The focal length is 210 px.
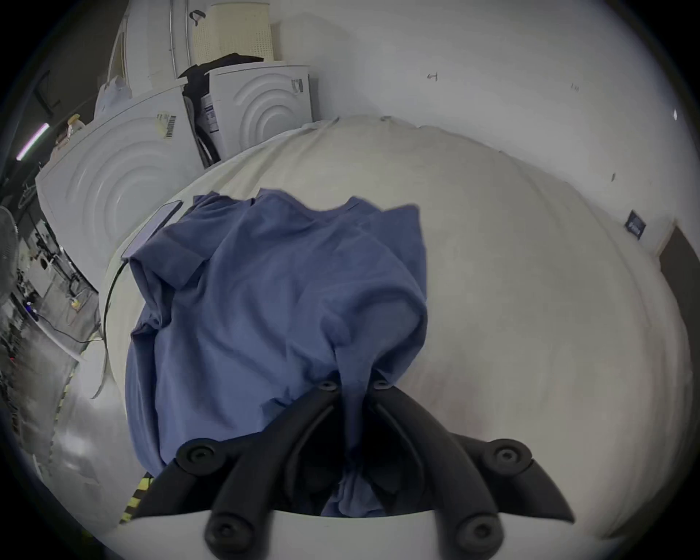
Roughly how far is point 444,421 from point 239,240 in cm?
23.3

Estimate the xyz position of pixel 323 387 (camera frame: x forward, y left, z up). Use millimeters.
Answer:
(88, 13, -50)

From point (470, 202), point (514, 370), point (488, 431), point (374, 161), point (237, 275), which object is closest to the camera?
point (488, 431)

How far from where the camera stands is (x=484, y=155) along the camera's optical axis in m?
0.454

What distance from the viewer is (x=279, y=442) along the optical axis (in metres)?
0.051

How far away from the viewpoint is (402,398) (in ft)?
0.250

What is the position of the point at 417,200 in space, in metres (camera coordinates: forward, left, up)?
(0.262, -0.092, 0.110)

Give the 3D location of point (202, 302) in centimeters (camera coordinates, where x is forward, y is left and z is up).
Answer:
(16.6, 14.2, -2.1)

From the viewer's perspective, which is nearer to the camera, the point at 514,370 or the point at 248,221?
the point at 514,370

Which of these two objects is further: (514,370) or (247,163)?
(247,163)

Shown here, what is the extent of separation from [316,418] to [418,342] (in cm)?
9.6

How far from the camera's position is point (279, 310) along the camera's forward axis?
0.504ft

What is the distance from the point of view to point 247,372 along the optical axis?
0.427ft

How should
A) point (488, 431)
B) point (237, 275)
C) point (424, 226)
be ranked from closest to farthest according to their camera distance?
1. point (488, 431)
2. point (237, 275)
3. point (424, 226)

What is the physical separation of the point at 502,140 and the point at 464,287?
0.950 meters

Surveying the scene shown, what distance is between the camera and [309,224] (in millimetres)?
211

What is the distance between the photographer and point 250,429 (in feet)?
0.354

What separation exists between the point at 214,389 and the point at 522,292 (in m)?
0.297

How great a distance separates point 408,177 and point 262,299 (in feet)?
0.949

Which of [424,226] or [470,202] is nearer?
[424,226]

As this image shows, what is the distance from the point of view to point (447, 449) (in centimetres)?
4.5

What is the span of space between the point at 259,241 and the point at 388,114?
1.045 metres

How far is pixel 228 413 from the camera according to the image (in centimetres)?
11.4
